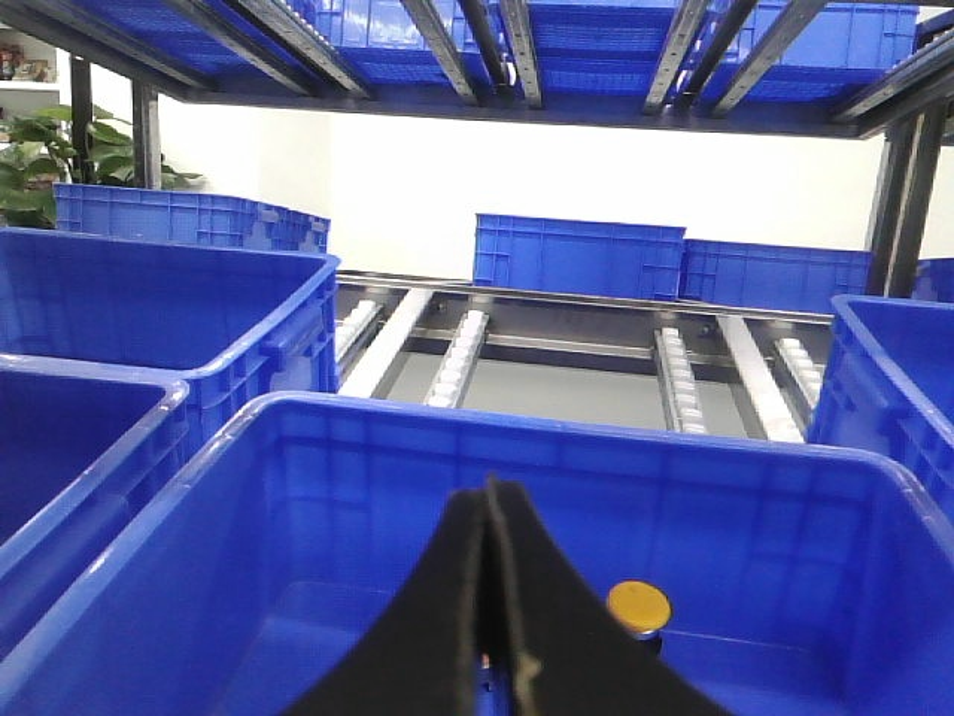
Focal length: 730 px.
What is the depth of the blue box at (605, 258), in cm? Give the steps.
Real size ≈ 41.1 cm
Opposite edges: (476, 250), (679, 264)
Apparent size = √((679 - 476)² + (264 - 250)²) = 203 px
Depth = focal length · real size / apparent size = 730 · 41.1 / 203 = 147.8 cm
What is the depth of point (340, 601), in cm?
55.0
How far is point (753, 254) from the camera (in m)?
1.77
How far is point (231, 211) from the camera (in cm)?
162.1
